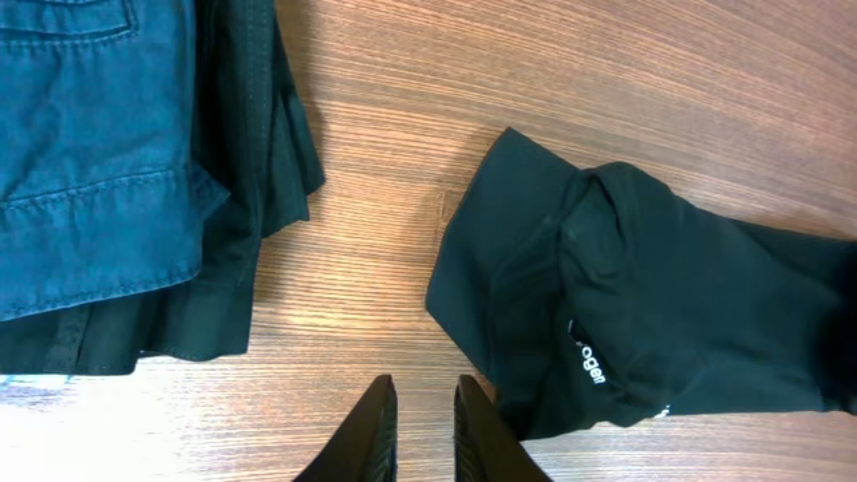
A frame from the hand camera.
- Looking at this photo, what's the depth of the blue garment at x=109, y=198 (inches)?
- Approximately 5.9 inches
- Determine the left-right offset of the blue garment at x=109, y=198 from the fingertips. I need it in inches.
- Left: 4.4 inches
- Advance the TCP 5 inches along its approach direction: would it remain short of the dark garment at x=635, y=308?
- Yes
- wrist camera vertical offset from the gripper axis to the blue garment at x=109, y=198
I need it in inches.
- Up: 0.8 inches
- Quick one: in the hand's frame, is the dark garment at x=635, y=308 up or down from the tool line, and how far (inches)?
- Down: 4.4 inches
